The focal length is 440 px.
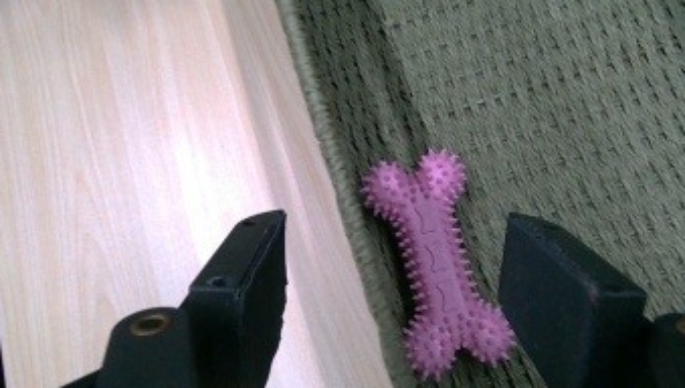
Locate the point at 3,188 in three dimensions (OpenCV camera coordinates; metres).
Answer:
(-0.235, -0.003, 0.306)

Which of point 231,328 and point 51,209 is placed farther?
point 51,209

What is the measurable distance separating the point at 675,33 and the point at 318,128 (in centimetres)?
26.2

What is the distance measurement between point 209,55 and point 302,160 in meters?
0.107

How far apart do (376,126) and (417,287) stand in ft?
0.352

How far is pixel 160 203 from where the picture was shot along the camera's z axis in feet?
0.950

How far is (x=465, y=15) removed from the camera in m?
0.296

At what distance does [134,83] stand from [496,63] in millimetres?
249

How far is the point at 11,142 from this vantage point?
0.316 metres

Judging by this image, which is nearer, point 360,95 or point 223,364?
point 223,364

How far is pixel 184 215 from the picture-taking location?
0.285m

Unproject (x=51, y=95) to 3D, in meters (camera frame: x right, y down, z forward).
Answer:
(-0.210, -0.071, 0.322)

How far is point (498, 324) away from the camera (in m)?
0.218

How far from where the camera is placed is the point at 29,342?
0.900ft

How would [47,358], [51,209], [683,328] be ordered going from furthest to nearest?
[51,209], [47,358], [683,328]

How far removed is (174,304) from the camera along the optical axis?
27.1 centimetres

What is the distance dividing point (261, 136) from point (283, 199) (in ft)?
0.152

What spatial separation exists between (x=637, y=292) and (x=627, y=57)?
0.876ft

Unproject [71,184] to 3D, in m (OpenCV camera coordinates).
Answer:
(-0.184, -0.006, 0.301)

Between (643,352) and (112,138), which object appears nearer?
(643,352)

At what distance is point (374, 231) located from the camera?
0.834 feet

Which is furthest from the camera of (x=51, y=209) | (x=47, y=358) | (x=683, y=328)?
(x=51, y=209)

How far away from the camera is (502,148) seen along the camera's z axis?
0.879ft
